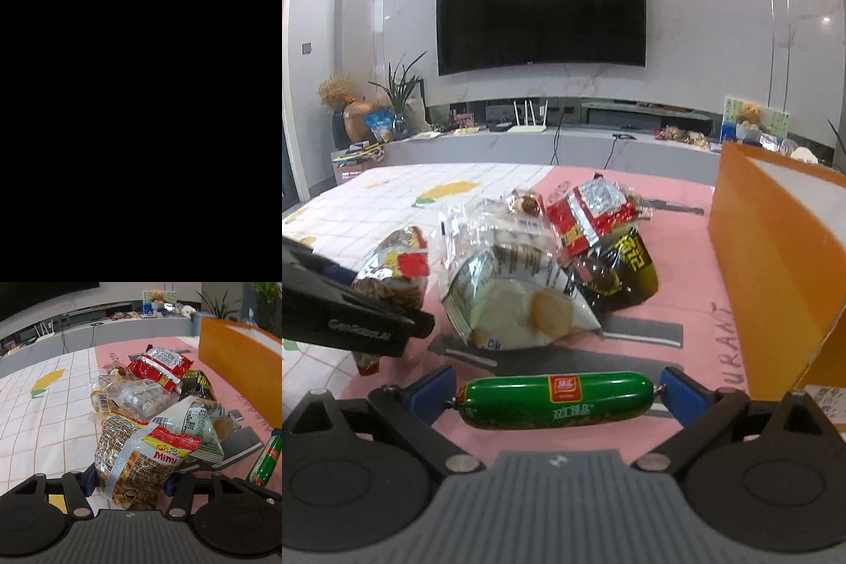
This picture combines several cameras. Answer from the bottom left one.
**Would you say point 41,303 lies more than 70 centimetres from where the camera is?**
yes

**Need the farther of the Mimi snack bag @ 129,455 and point 143,374 from the camera.**
point 143,374

**Give the depth of point 46,467 relative to the camera. (Unit: cm) Number only.**
18.2

**Would point 156,550 be more than 3 centimetres from the camera in this shot?**
yes

**is the camera less than 80 centimetres away from point 45,371**
yes

